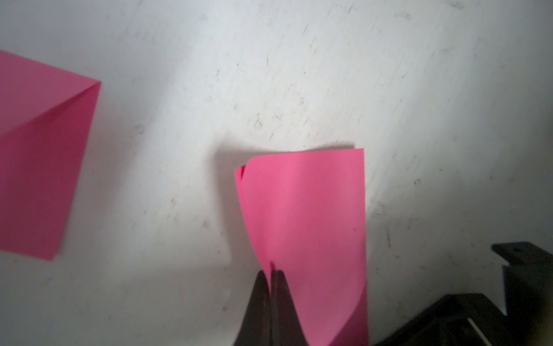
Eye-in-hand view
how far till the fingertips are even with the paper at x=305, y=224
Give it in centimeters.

0.7 cm or so.

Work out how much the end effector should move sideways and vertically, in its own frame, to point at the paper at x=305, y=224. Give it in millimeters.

It's 15 mm to the right and 26 mm up.

